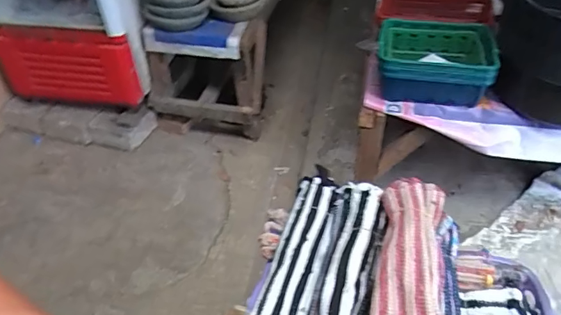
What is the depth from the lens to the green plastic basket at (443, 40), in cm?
130.1
